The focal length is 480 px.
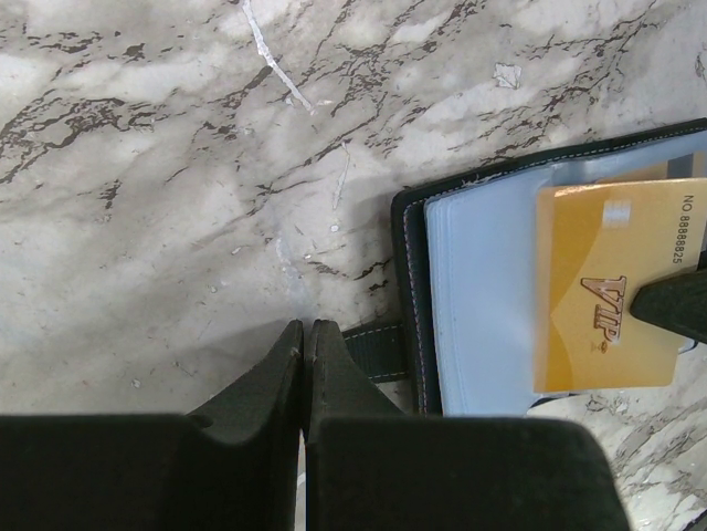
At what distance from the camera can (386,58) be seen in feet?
0.475

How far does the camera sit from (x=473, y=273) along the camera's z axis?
16.0 centimetres

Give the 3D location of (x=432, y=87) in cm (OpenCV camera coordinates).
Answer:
(2.5, -5.6, 15.3)

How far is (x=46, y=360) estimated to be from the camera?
0.403ft

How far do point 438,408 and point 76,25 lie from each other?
0.153m

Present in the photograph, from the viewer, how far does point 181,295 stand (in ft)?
0.440

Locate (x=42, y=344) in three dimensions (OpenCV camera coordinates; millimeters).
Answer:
(-82, 21, 122)

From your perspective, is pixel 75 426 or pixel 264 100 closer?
pixel 75 426

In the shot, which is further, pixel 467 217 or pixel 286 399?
pixel 467 217

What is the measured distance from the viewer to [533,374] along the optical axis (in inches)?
7.34

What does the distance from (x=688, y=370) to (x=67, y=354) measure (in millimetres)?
276

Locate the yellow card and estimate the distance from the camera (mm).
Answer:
[612, 277], 178 mm

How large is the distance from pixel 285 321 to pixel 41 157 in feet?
0.259

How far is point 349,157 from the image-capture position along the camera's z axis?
5.77 inches

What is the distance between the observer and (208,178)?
0.131 metres

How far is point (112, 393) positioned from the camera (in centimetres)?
13.2

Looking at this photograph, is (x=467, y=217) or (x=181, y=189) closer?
(x=181, y=189)

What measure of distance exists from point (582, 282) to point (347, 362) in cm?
11.3
